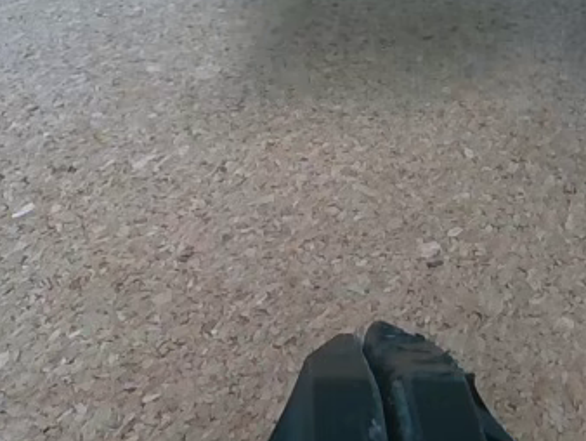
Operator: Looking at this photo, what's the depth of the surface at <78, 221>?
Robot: 0.132 meters
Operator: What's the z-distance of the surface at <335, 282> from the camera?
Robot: 0.118 meters
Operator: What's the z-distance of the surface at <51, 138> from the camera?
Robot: 0.151 meters
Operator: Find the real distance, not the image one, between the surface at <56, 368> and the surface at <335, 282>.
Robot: 0.048 meters
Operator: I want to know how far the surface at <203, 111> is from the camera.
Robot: 0.157 meters
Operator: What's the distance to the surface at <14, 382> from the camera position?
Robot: 0.105 meters
